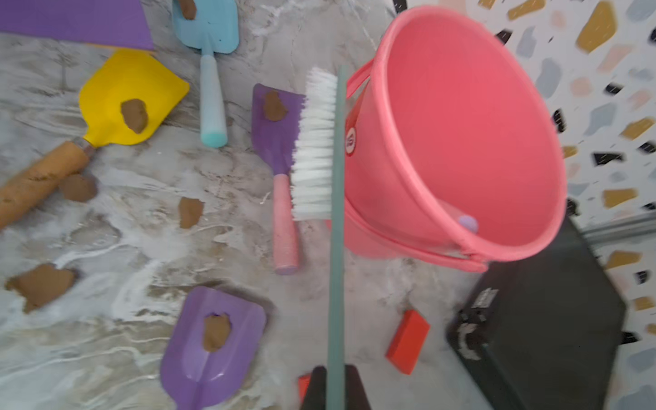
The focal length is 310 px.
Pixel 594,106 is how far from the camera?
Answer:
Roughly 48.6 cm
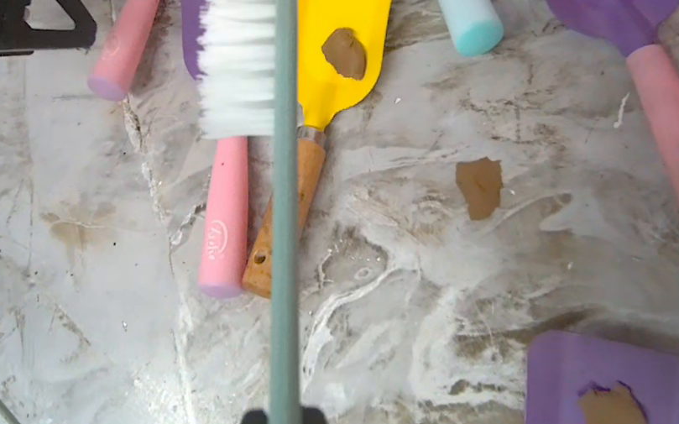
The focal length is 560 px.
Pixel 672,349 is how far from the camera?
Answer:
Roughly 27.1 cm
